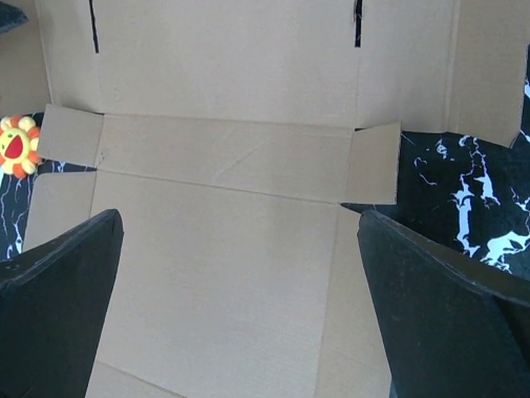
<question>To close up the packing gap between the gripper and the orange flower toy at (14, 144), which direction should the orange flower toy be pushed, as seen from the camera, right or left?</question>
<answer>right</answer>
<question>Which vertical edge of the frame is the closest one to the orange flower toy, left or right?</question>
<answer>left</answer>
